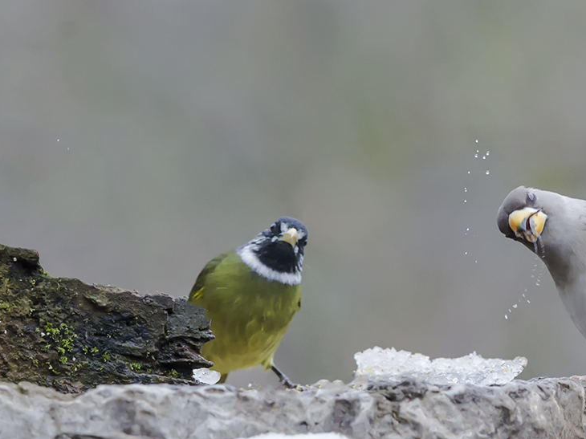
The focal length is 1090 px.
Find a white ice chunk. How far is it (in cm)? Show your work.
Location: (435, 368)
Opposite edges: (354, 360), (520, 371)
Size in pixels = sqrt((520 - 354)^2 + (371 - 360)^2) = 166 px
Actual size ≈ 7.2 cm
Distance = focal length * actual size / size in pixels = 1090 * 7.2 / 166 = 47.3 cm
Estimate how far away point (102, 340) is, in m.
0.429
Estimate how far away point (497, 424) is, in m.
0.386
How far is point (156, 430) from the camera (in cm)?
35.7
